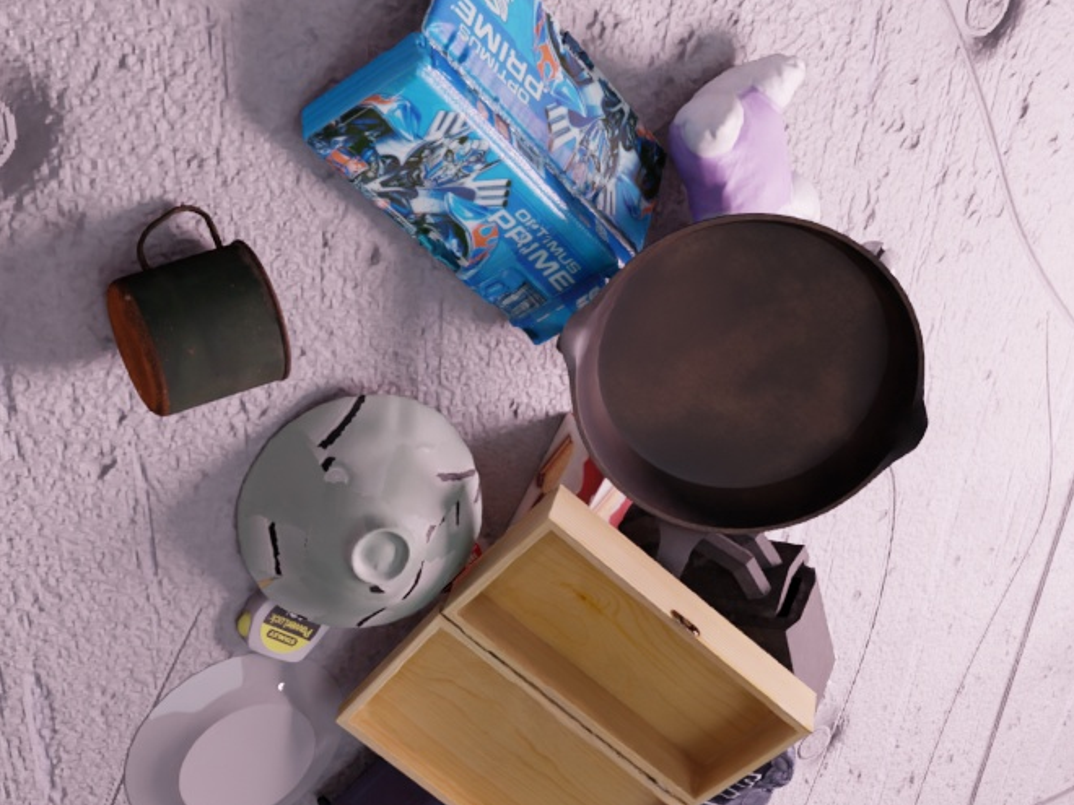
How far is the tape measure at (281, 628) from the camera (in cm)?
105.6
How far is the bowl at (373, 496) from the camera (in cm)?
99.2
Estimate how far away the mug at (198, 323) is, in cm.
85.6
